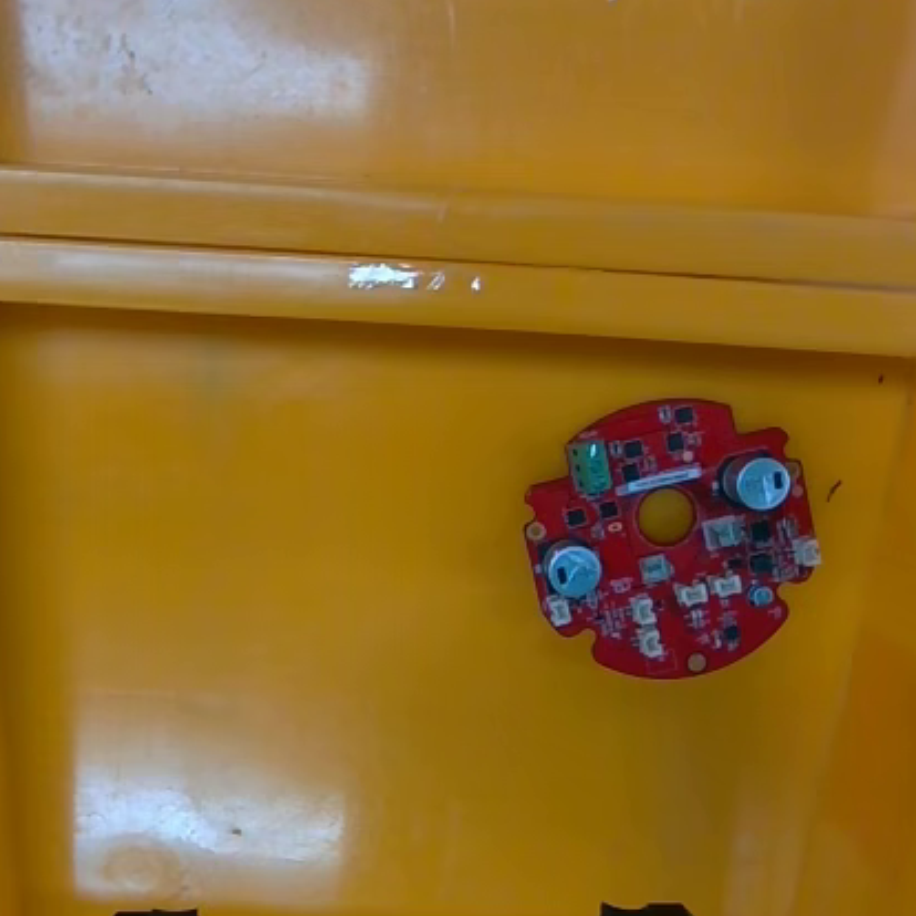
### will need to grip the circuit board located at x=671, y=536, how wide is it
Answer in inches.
3.6

